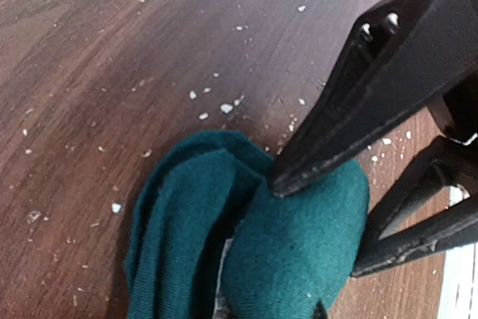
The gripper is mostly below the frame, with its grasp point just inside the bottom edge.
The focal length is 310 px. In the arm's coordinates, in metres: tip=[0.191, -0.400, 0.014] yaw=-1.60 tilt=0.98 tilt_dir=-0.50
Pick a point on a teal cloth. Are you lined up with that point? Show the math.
Teal cloth: pixel (293, 252)
Where the gripper would land if lowered vertically: (276, 311)
Gap right in the picture ≈ -0.009 m (measured in the arm's xy plane; from this camera angle, the point appears right of the landing spot)
Gap up in the picture ≈ 0.018 m
Picture right, in the arm's axes = (cos(yaw), sin(yaw)) = (cos(-1.60), sin(-1.60)) = (-0.029, -1.000)
Picture up, in the arm's axes = (-sin(yaw), cos(yaw)) = (1.000, -0.029)
Move = gap right × picture right + gap up × picture up = -0.009 × (-0.029, -1.000) + 0.018 × (1.000, -0.029) = (0.018, 0.008) m
New position = tip + move = (0.191, -0.400) + (0.018, 0.008) = (0.209, -0.392) m
Length of the move = √(0.018² + 0.008²) = 0.01970 m
Lined up (within 0.02 m)? 0.01970 < 0.02, so yes
